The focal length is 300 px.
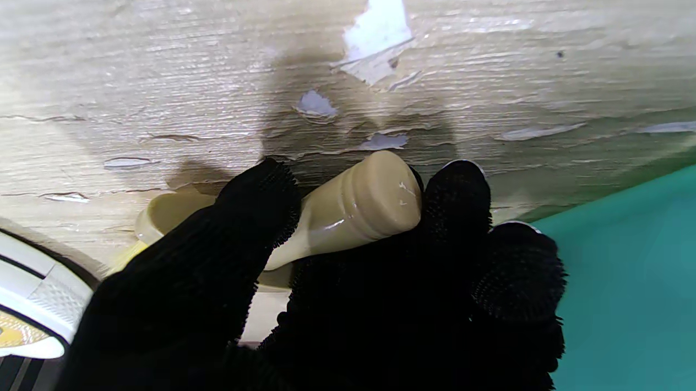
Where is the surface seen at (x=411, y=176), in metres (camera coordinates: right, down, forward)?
(0.018, -0.005, 0.087)

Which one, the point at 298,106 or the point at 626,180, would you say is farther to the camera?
the point at 626,180

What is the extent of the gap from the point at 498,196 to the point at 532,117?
0.128ft

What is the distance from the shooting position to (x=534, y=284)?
70 millimetres

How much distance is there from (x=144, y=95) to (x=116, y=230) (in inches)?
3.80

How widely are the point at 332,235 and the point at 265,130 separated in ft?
0.12

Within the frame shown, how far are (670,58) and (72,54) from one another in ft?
0.42

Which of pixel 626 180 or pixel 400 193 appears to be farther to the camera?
pixel 626 180

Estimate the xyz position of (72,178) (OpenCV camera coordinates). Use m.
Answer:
(-0.098, -0.006, 0.103)

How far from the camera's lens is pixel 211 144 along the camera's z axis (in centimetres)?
8.9

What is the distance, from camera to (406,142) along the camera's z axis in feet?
0.29

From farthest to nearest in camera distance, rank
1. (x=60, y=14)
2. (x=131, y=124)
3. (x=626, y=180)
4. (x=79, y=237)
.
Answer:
(x=79, y=237)
(x=626, y=180)
(x=131, y=124)
(x=60, y=14)

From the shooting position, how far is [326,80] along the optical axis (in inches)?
2.78

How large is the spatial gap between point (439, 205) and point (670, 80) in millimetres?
58

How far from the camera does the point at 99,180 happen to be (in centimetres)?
10.5

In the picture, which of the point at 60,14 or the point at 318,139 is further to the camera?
the point at 318,139

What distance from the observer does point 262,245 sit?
0.07m

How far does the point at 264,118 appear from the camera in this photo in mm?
80

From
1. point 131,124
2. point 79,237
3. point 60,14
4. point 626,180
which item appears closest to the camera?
point 60,14

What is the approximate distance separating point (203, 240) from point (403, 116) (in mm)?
57

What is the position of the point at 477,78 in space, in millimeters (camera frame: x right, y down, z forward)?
(29, -27, 71)

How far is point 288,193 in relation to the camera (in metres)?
0.09

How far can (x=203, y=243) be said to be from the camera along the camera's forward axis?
2.46 inches
